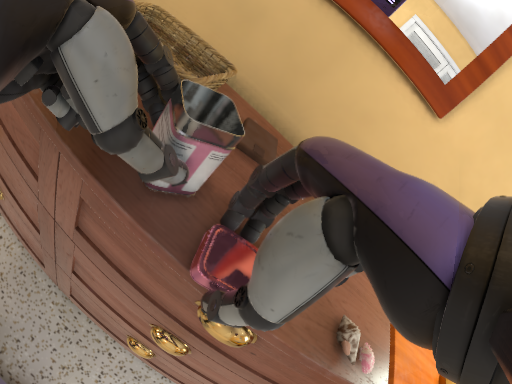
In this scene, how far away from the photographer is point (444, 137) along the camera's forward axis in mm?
509

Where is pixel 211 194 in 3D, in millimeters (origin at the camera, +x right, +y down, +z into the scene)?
(-61, 3, 352)

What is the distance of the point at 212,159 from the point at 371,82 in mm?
450

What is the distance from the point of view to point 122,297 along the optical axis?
1.365ft

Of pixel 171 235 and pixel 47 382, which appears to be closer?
pixel 171 235

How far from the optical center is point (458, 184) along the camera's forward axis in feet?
1.79

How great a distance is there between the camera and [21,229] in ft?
1.87

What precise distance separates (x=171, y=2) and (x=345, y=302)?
0.83 m

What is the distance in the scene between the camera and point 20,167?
0.35m

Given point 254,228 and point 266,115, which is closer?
point 254,228

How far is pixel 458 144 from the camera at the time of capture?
50.1 cm

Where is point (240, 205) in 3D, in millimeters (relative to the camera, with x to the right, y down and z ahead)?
(-18, 16, 298)

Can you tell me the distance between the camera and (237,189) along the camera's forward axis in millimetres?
394

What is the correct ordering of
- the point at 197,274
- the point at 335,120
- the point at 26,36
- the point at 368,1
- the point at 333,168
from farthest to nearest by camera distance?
the point at 335,120 > the point at 368,1 > the point at 197,274 > the point at 333,168 > the point at 26,36

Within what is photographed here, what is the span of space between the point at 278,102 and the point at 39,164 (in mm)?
536

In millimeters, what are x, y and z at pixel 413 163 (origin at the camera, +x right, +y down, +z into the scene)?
(400, -72, 570)

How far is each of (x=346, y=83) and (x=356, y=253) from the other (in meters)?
0.53

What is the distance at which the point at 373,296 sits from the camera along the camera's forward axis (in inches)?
18.71

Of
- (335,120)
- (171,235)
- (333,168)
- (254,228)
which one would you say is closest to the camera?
(333,168)

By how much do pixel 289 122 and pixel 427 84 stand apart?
1.157 ft

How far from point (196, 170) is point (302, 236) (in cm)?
18.4

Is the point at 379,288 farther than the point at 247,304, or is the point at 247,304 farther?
the point at 247,304

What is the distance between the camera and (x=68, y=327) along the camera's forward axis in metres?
0.66
